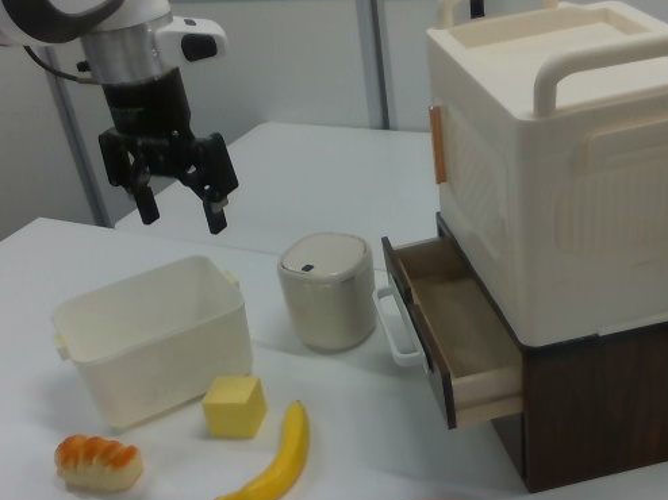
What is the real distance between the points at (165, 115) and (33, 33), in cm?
15.4
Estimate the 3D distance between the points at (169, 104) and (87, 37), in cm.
9.2
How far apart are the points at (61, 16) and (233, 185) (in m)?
0.231
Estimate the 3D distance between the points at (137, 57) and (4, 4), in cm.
13.2
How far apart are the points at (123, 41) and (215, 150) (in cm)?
12.9
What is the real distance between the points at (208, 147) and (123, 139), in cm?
11.3
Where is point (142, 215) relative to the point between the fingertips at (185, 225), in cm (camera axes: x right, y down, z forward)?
-4.8, -1.1, 0.6
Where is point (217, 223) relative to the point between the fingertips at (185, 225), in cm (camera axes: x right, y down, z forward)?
3.9, 0.2, -3.5
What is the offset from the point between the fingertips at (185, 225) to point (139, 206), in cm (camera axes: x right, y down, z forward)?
-4.9, -2.0, 0.0
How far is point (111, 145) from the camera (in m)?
0.845
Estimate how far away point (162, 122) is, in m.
0.781
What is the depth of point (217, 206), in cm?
83.1
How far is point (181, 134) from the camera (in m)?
0.798
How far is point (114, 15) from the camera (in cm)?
71.5
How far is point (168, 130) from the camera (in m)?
0.787
